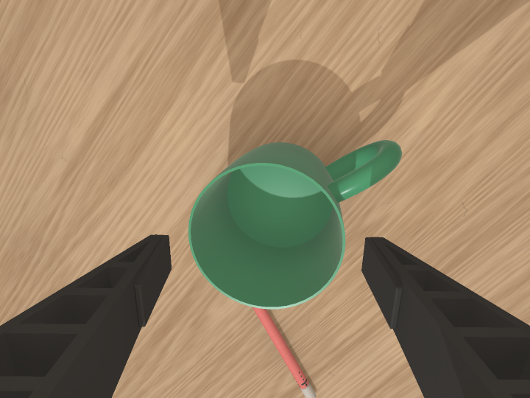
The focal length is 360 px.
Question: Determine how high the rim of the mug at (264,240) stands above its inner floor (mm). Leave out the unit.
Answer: 62

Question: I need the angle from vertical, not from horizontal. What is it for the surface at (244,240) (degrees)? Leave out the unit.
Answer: 3

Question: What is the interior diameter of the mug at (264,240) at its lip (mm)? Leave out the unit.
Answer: 68

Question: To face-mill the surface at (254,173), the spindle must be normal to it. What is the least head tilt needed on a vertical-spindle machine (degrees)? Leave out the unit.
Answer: 0

